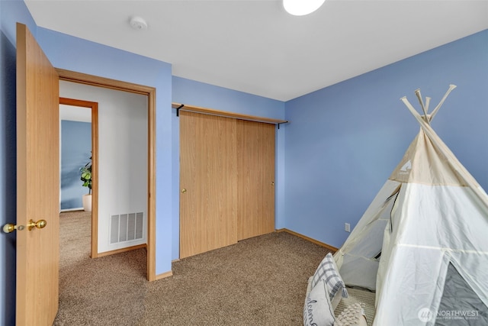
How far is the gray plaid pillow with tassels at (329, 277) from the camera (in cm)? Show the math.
Endpoints: (330, 252), (330, 299)
Actual span ≈ 33.3 cm
Apparent span = 299 − 252 = 47 px
Focal length ≈ 200 px
Depth = focal length × actual span ÷ apparent span = 200 × 33.3 ÷ 47 = 141.7 cm
